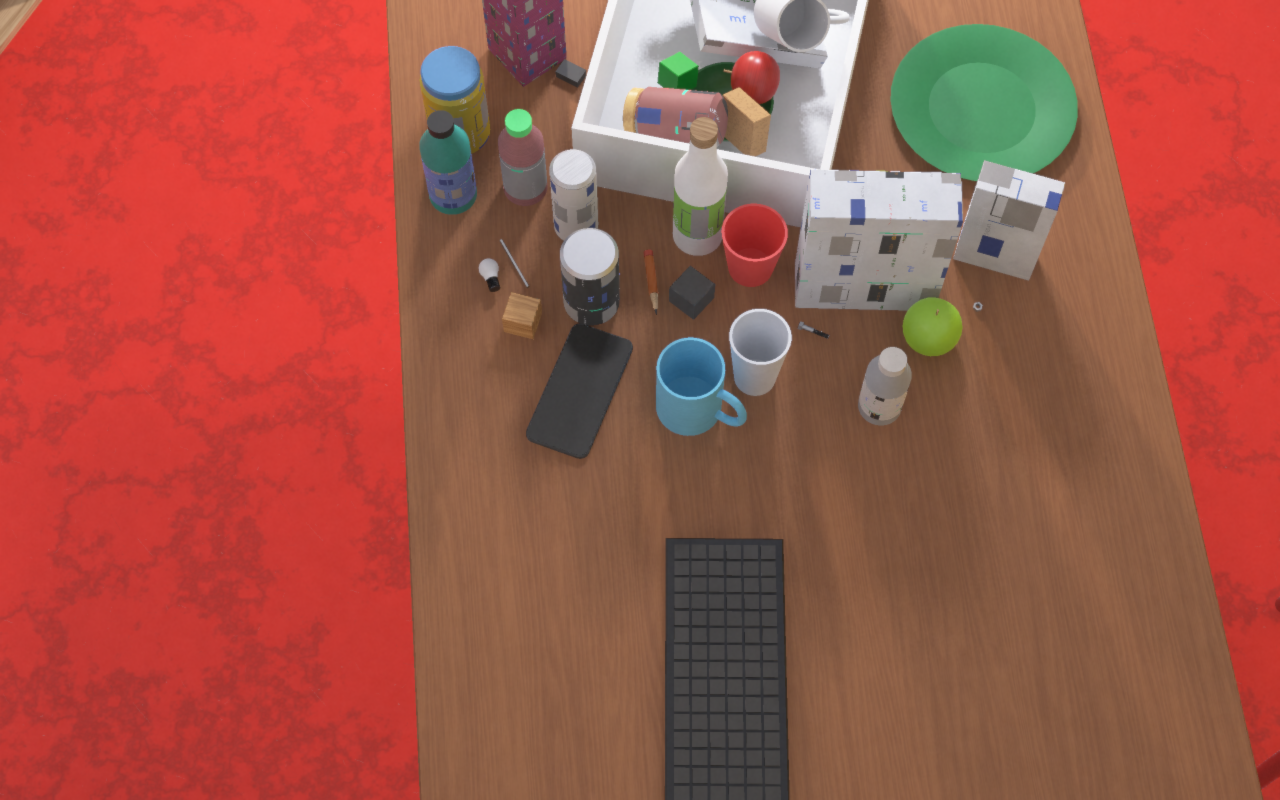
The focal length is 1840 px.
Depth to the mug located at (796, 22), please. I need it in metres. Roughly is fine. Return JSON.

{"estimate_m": 2.2}

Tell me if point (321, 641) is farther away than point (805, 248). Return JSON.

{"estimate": true}

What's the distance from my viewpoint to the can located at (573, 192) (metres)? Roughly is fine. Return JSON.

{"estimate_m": 2.1}

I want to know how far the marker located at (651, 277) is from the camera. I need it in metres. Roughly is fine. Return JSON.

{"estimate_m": 2.2}

